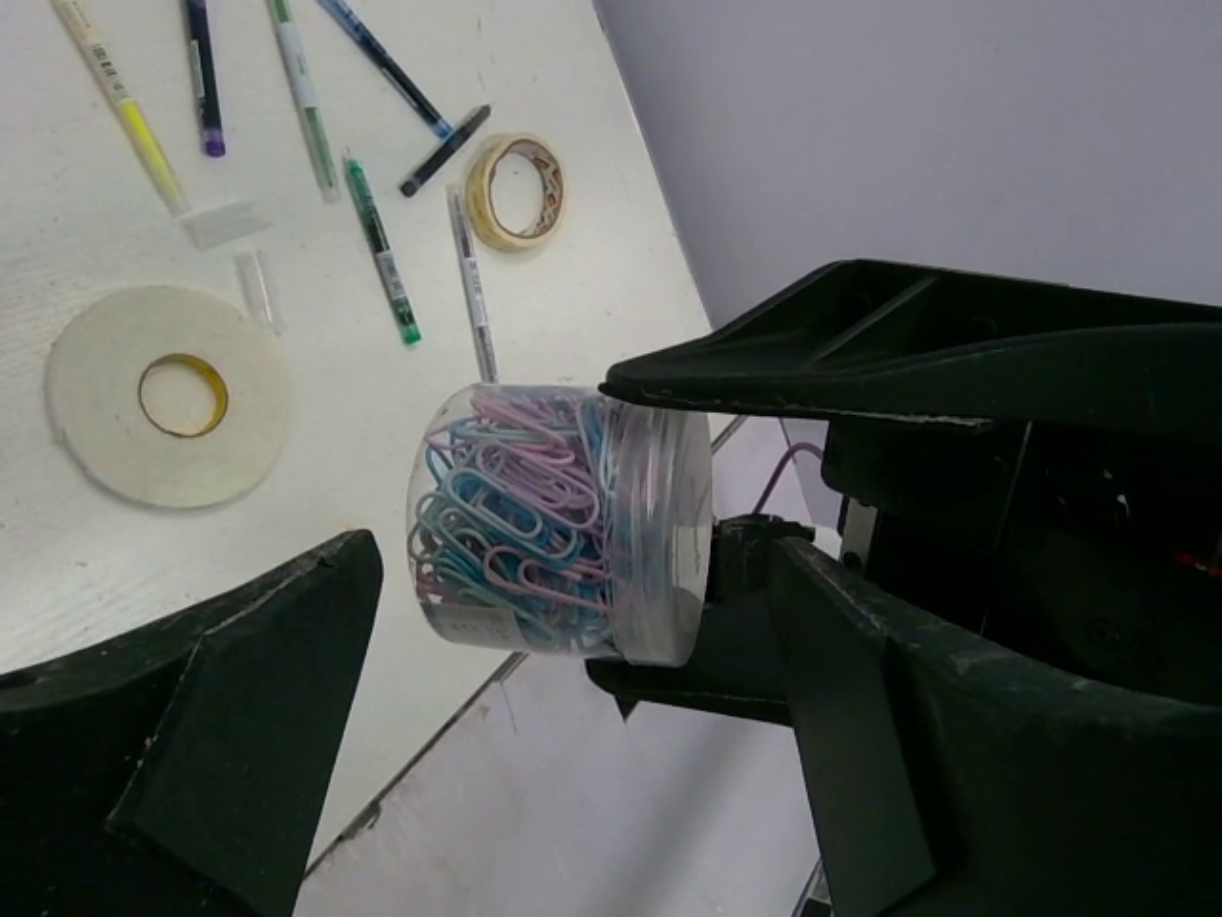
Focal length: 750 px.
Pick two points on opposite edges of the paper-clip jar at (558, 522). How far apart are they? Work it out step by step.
Actual size: about 5.6 cm
Opposite edges: (545, 652), (573, 386)
Size in pixels = sqrt((573 - 545)^2 + (652 - 386)^2) = 267 px
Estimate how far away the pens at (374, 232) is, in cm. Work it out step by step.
Actual size: about 11.9 cm
Opposite edges: (348, 157), (413, 342)
Size in pixels = sqrt((413 - 348)^2 + (342 - 157)^2) = 196 px
Distance from the camera = focal length * actual size / size in pixels = 750 * 11.9 / 196 = 45.5 cm
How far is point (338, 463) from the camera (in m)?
0.44
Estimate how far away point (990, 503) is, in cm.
17.0
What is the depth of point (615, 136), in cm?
68.0
